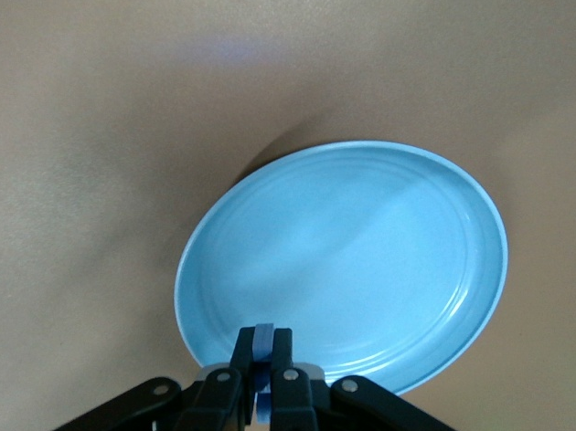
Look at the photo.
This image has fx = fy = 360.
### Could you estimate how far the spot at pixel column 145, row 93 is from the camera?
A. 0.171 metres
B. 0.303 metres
A

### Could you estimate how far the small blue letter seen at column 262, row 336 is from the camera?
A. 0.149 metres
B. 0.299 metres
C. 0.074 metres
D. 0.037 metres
A

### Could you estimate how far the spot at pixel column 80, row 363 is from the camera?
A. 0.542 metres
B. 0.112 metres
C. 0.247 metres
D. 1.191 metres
C

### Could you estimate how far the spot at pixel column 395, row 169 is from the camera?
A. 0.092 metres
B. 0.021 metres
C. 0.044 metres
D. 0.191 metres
D

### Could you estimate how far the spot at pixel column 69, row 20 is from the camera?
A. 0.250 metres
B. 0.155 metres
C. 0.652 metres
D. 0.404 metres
B

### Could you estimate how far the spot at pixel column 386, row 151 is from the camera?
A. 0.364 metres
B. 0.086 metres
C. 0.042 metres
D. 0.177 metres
D

